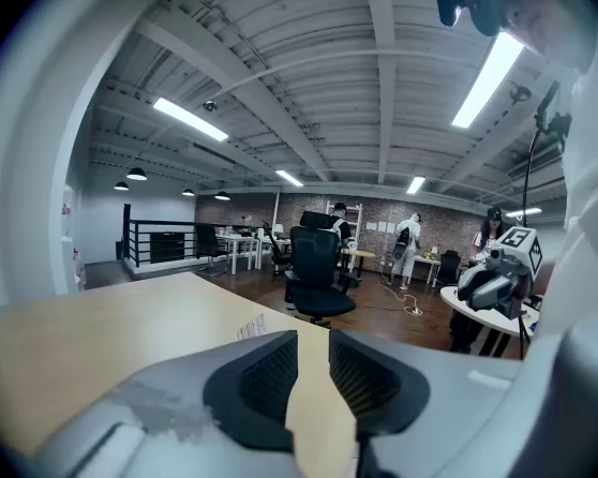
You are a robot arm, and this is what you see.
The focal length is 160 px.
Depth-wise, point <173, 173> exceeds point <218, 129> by 235 cm.
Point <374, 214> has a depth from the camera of 438 cm.
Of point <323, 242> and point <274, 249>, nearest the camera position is point <323, 242>.
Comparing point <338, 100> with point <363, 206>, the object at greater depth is point <363, 206>.
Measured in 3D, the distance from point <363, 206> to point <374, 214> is 40 cm.
